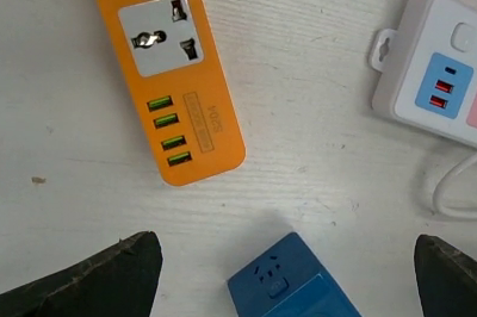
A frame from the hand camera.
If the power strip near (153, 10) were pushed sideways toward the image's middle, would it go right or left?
Right.
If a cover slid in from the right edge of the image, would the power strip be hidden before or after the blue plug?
After.
